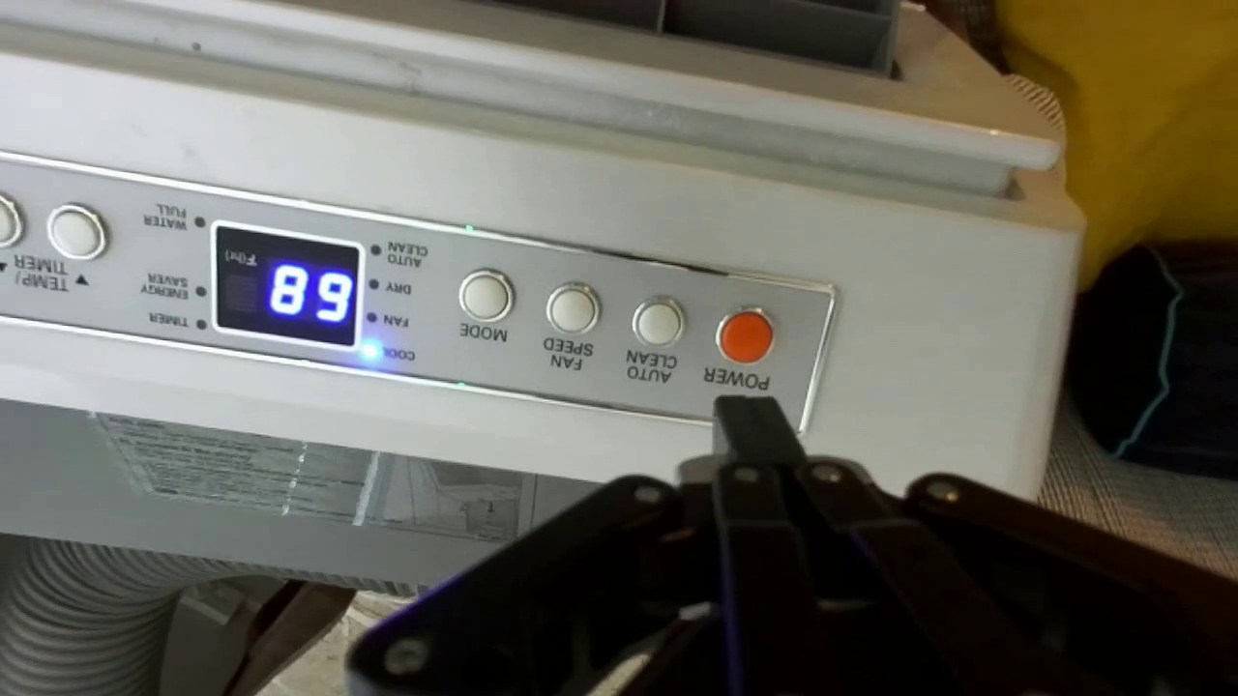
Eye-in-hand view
Operator: Could you estimate how far the round red-orange power button is from the camera?
Robot: 21.0cm.
Operator: gripper aperture needed for the blue display at pixel (285, 283)?
Robot: 4.0cm.
Operator: Please work out how wide the round red-orange power button is.
Robot: 1.7cm.
